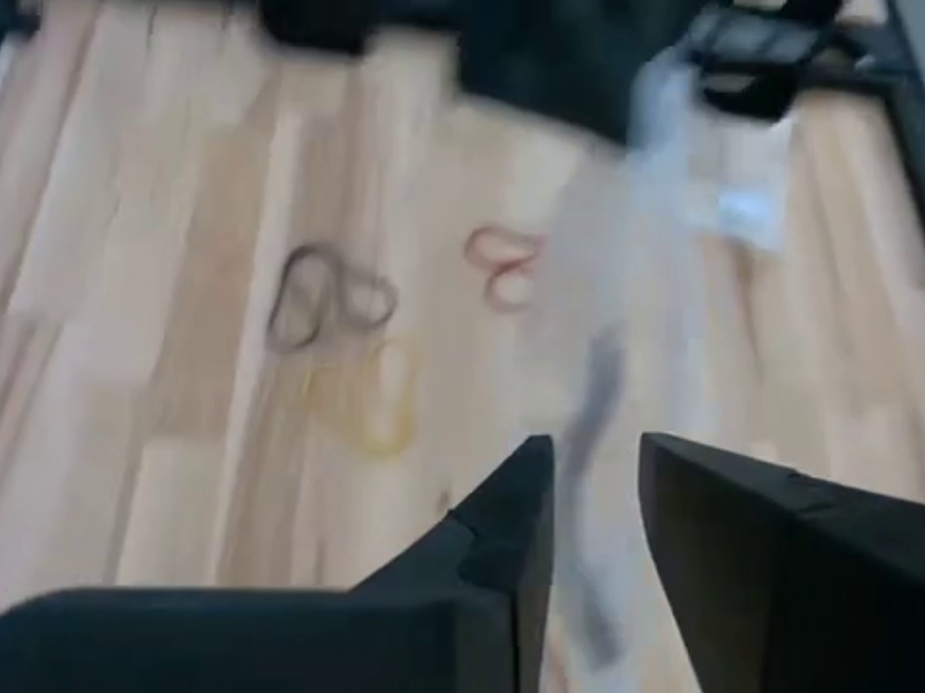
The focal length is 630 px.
| the blurred bag at (x=640, y=251) L/R | Right. |
| the blurred bag at (x=640, y=251) z-depth | 0.473 metres. |
